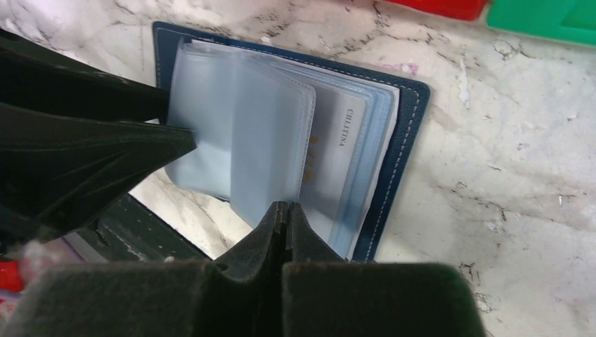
The surface at (159, 15) appears at a camera distance of 17.6 cm.
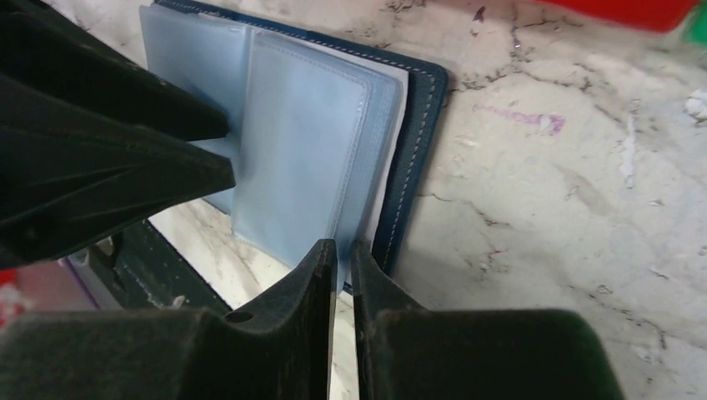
The surface at (502, 195) appears at a camera distance of 12.0 cm.
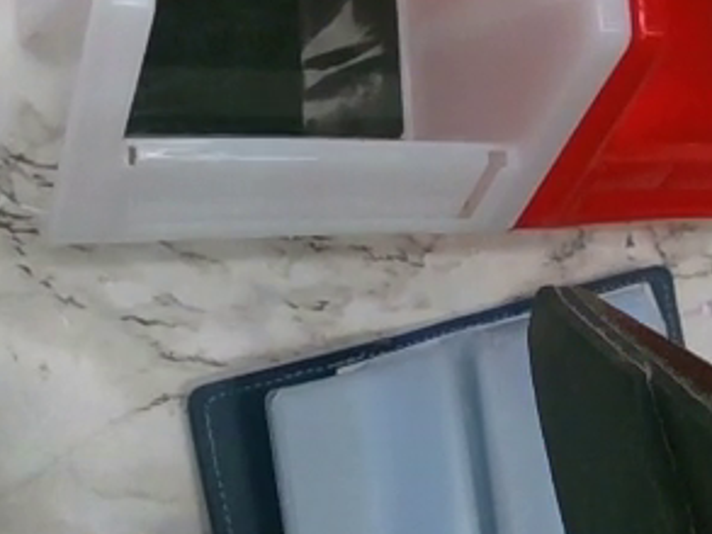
The surface at (618, 59) appears at a camera distance of 23.8 cm.
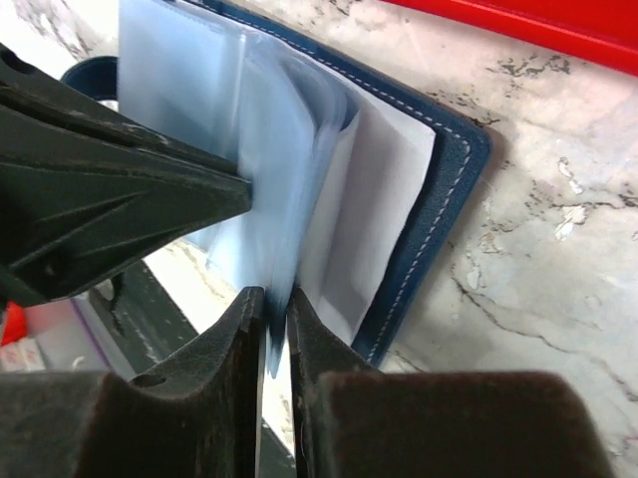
The surface at (405, 132) appears at a camera distance of 11.4 cm.
